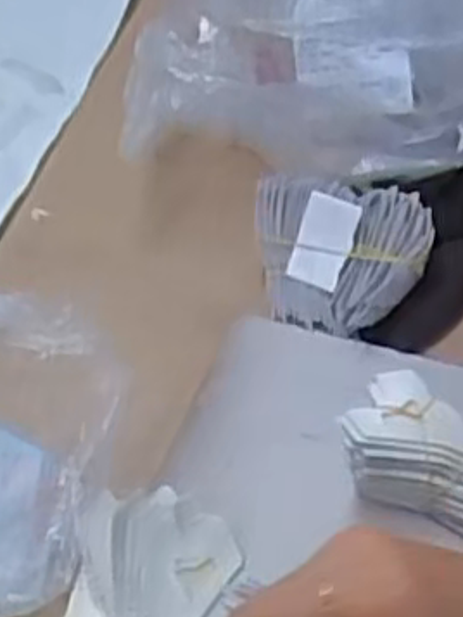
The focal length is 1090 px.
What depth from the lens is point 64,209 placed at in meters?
0.718

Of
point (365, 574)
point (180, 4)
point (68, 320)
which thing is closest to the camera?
point (365, 574)

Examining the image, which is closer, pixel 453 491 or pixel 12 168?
pixel 453 491

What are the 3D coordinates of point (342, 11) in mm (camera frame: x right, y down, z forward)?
(73, -194, 712)

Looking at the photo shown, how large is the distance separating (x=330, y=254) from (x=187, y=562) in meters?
0.209

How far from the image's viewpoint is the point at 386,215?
635 millimetres

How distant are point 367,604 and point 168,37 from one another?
1.712ft

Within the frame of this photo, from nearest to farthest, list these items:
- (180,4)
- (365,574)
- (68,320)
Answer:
1. (365,574)
2. (68,320)
3. (180,4)

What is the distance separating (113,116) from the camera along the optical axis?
790 mm

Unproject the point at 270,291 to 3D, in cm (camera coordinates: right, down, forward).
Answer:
(2.4, -1.0, 65.9)

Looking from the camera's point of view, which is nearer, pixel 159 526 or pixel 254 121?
pixel 159 526

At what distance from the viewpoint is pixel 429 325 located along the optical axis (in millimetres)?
645

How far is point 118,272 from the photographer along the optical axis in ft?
2.185

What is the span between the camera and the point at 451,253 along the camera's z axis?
26.22 inches

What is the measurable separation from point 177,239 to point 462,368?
21.7 centimetres

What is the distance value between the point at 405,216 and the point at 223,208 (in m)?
0.164

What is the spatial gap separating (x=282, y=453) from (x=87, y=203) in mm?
227

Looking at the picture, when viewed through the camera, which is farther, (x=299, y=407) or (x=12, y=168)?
(x=12, y=168)

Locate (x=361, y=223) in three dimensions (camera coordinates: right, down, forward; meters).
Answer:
(0.076, -0.049, 0.634)

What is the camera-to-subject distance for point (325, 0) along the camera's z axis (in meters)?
0.730

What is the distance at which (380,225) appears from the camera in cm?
63.3

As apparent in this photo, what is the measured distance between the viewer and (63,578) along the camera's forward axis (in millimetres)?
467

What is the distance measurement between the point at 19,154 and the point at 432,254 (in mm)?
288
